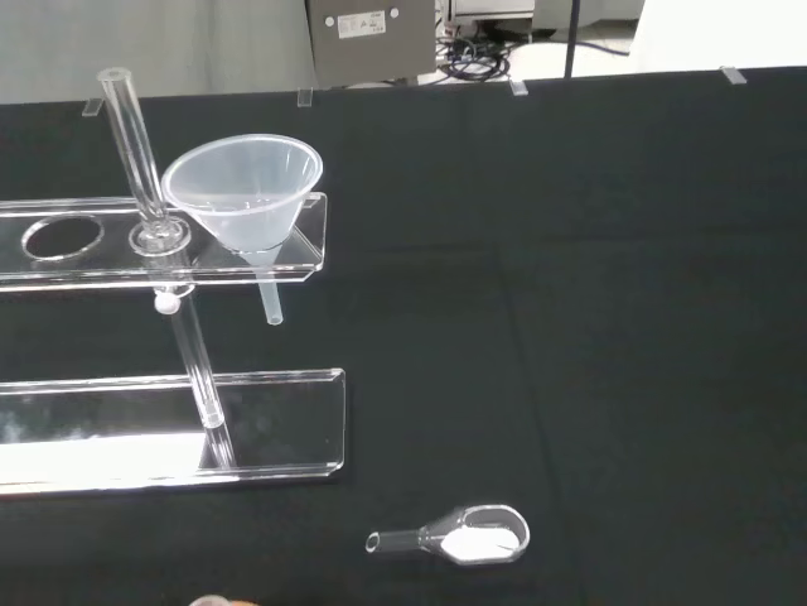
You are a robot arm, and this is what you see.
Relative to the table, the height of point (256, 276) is 177 millimetres.
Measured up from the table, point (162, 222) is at 193 millimetres.
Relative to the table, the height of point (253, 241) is 194 millimetres.
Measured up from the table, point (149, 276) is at 178 millimetres.
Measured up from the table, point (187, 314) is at 120 millimetres.
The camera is 466 millimetres above the table.
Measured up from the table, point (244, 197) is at 195 millimetres.
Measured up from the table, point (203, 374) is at 61 millimetres.
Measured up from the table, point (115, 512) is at 0 millimetres.
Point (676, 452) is 0 millimetres above the table.
